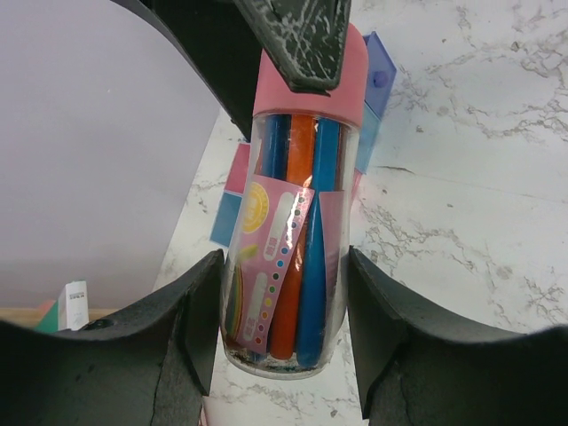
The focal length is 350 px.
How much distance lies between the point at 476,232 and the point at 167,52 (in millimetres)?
533

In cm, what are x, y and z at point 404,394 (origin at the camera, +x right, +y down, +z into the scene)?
(2.5, 3.9, 7.4)

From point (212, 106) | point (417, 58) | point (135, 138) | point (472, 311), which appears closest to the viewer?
point (472, 311)

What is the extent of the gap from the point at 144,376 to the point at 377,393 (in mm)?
64

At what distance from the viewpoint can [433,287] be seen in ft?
1.208

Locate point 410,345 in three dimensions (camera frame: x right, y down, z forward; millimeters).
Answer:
(24, 26, 69)

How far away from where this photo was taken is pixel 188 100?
62.4 centimetres

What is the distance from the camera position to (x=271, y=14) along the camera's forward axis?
0.267ft

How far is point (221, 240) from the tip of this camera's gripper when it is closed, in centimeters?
36.7

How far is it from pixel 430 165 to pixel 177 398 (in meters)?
0.383

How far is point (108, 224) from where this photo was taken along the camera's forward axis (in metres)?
0.576

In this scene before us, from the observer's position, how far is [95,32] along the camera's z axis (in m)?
0.490

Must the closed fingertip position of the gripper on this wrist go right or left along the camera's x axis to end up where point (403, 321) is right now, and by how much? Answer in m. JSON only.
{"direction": "right", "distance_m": 0.027}

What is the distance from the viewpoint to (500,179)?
0.354 metres

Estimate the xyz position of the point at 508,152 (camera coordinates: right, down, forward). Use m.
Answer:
(0.226, -0.064, 0.356)

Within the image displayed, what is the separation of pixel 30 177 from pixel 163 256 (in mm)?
261

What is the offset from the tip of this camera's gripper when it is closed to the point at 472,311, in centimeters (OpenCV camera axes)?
(18.3, 7.8, 19.2)

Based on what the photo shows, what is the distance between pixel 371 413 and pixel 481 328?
0.173 ft

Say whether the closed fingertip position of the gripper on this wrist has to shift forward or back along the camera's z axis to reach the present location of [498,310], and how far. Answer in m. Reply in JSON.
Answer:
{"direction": "forward", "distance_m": 0.180}

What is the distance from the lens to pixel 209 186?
63.7 centimetres

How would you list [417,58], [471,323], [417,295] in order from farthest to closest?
[417,58], [417,295], [471,323]

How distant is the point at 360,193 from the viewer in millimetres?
448

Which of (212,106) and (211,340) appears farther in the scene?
(212,106)

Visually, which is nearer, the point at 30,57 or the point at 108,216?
the point at 30,57

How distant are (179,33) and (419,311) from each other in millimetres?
153

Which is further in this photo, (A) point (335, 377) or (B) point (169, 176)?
(B) point (169, 176)

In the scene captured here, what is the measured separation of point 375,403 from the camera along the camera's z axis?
0.325 feet
